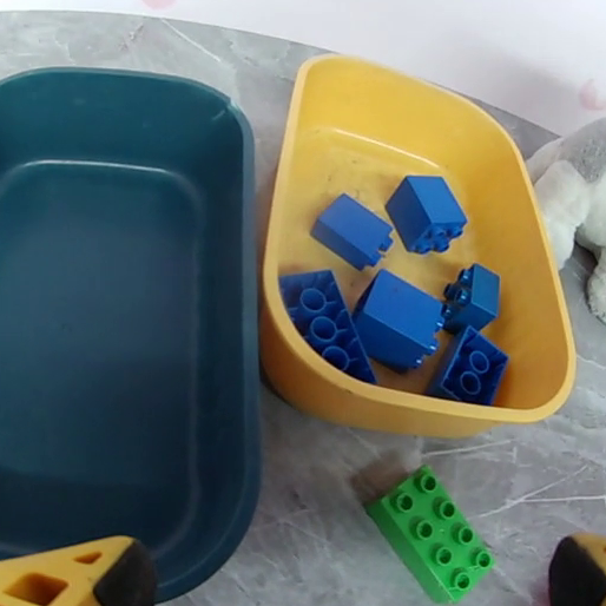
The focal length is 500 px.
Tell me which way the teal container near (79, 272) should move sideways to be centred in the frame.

right

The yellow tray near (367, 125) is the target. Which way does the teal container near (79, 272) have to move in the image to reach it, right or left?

right

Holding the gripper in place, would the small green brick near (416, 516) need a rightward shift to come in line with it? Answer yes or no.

no

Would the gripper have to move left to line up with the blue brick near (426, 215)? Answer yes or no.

no

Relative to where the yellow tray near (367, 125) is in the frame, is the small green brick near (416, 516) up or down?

down

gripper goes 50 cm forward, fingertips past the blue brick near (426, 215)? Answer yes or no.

yes

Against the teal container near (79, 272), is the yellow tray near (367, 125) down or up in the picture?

up

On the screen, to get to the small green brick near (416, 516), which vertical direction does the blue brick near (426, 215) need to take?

down

